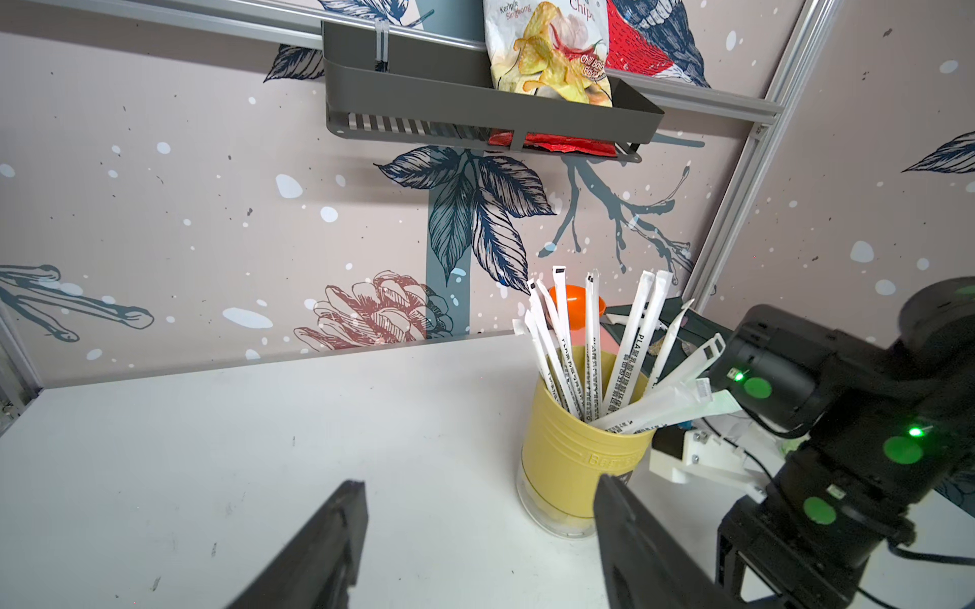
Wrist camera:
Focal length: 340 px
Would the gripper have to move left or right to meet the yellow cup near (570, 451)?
right
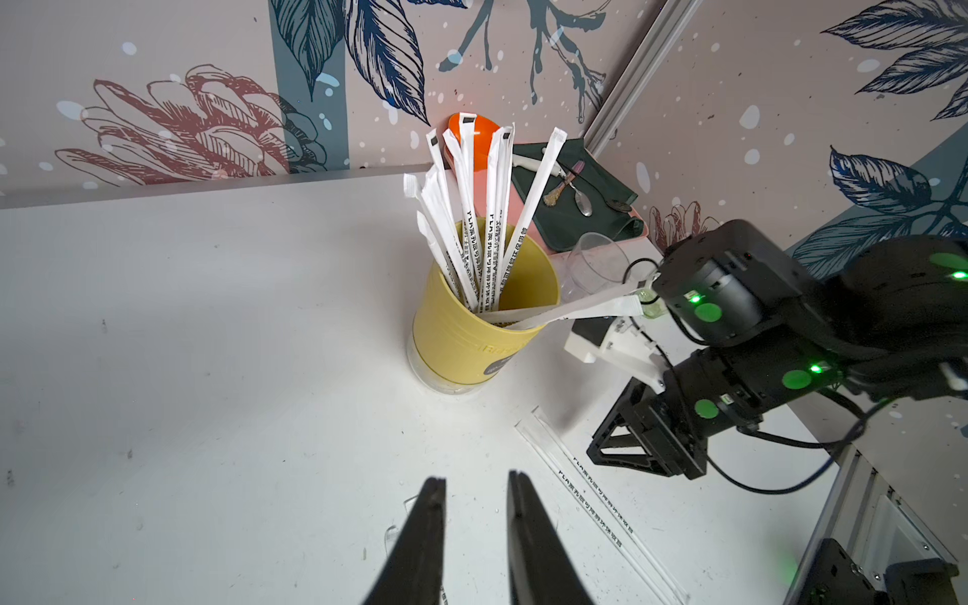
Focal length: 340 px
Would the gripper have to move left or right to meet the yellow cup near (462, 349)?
left
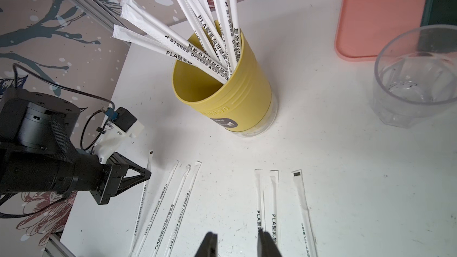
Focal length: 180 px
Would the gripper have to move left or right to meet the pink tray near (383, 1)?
right
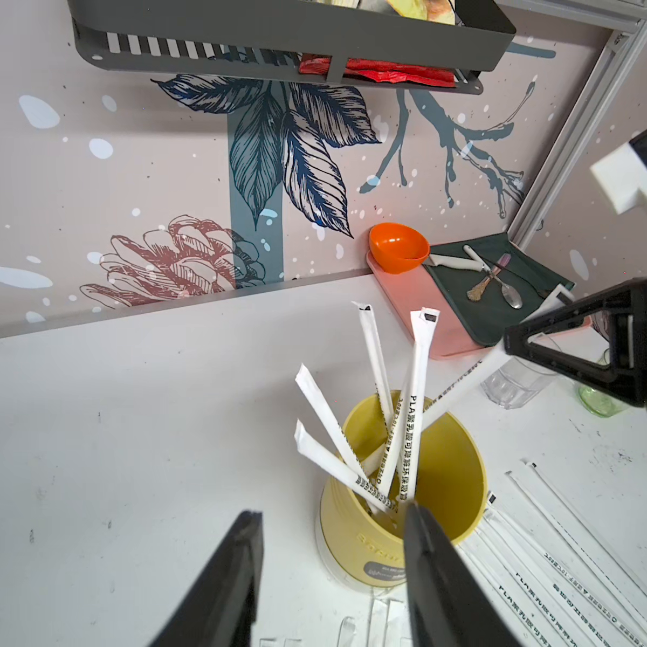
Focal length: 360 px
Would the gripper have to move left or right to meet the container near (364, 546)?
right
